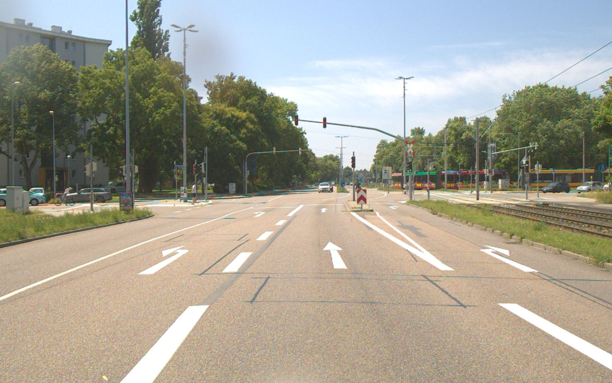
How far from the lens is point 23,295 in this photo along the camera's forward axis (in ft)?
29.4

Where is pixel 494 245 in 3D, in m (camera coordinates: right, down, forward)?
(4.99, 1.35, 15.82)

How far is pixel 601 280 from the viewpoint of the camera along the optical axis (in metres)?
10.1

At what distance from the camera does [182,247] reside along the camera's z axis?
15.1 meters

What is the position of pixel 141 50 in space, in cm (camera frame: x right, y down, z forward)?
(-2171, -1770, 7874)

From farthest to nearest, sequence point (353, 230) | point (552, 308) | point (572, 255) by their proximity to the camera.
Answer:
point (353, 230)
point (572, 255)
point (552, 308)

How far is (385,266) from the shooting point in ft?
36.9

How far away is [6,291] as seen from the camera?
9331 mm

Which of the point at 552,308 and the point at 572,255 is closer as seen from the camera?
the point at 552,308

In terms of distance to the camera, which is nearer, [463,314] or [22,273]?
[463,314]

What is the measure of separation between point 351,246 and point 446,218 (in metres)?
13.7

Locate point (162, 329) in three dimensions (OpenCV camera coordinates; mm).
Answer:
(-1571, 1434, 6590)

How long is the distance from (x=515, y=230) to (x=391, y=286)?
412 inches

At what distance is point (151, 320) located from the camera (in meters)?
6.94

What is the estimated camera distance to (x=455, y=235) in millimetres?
18445

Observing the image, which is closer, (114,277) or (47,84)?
(114,277)

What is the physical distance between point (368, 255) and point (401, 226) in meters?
9.05

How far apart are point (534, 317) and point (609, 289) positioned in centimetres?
271

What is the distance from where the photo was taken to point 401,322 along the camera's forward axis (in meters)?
6.65

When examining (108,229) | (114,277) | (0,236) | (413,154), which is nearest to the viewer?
(114,277)

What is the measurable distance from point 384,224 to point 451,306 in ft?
49.8

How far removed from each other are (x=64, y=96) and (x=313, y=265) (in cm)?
7364

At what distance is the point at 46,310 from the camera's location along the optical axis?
7732mm
